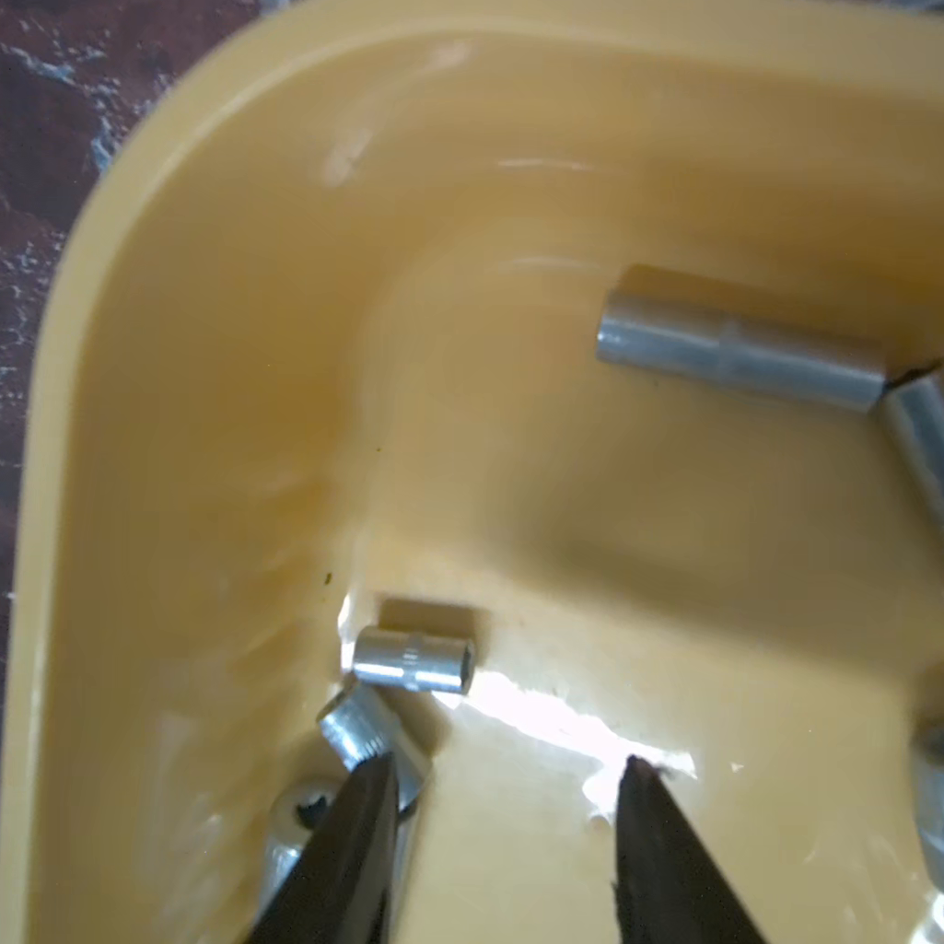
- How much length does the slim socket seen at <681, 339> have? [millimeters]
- I make the slim socket seen at <681, 339> about 46 mm.
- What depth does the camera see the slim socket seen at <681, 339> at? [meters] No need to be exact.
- That's 0.10 m.
